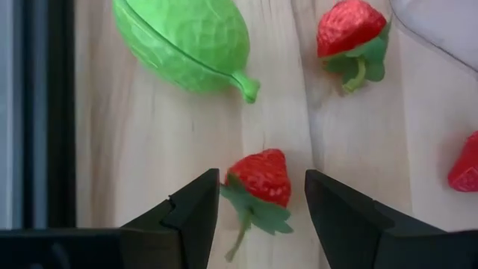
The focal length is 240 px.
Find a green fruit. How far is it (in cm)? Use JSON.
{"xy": [183, 39], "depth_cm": 9.5}
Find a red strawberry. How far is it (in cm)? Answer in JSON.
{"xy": [261, 178], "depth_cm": 10.7}
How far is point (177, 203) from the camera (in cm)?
7.1
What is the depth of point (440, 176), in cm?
12.5
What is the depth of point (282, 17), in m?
0.135
